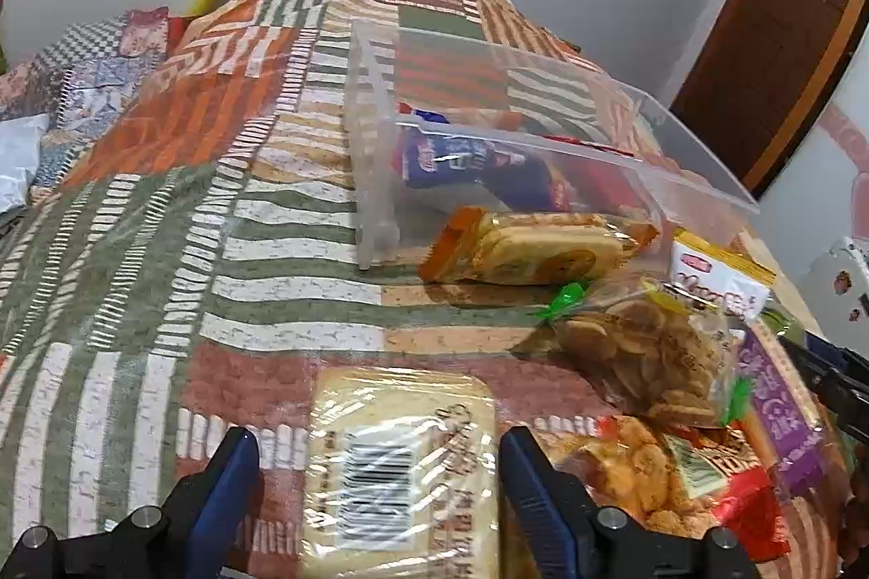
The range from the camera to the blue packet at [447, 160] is 14.9 centimeters.
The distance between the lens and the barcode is 10.1 centimeters.
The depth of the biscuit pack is 16.0 centimeters.
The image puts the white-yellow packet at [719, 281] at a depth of 16.5 centimeters.
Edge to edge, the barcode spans 1.8 centimeters.
